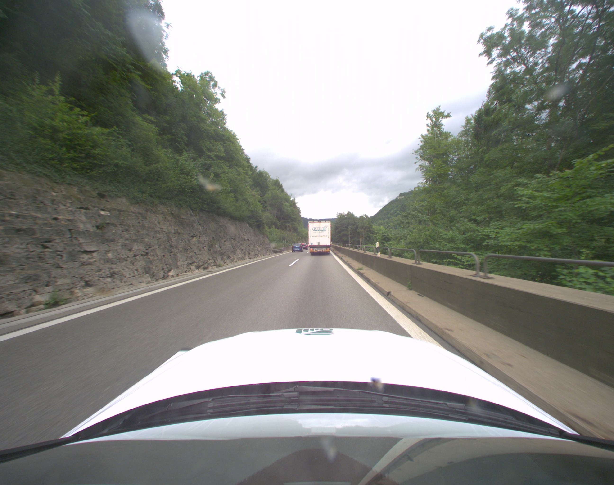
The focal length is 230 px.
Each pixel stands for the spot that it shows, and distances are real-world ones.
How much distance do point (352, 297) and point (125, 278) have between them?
7.84m

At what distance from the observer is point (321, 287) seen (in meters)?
7.78

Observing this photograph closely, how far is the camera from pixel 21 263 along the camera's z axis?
5.48 m

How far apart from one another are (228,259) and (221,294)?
426 inches

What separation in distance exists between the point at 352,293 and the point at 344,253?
704 inches

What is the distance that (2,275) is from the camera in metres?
5.07

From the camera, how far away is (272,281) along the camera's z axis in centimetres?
911

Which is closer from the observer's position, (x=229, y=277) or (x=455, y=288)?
(x=455, y=288)

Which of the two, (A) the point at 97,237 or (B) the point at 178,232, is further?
(B) the point at 178,232

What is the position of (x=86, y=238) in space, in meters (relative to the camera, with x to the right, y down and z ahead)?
(-7.09, -0.08, 7.25)

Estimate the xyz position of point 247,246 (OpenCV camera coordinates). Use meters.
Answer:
(-6.29, 0.48, 22.73)

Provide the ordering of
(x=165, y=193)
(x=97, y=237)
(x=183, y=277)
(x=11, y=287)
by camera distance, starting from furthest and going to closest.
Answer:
(x=165, y=193)
(x=183, y=277)
(x=97, y=237)
(x=11, y=287)

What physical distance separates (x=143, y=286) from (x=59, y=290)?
2.59 m

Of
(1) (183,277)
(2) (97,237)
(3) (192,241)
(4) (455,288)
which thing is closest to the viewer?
(4) (455,288)

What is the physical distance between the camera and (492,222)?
44.2 ft

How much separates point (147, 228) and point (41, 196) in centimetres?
370

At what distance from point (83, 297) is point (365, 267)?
1097 cm

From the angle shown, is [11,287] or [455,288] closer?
[455,288]

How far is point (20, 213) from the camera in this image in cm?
585

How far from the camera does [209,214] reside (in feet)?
56.2

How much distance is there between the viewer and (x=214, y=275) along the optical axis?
36.3 ft

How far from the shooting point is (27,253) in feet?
18.7

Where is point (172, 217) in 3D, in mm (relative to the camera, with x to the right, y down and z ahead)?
(-7478, -1275, 12360)
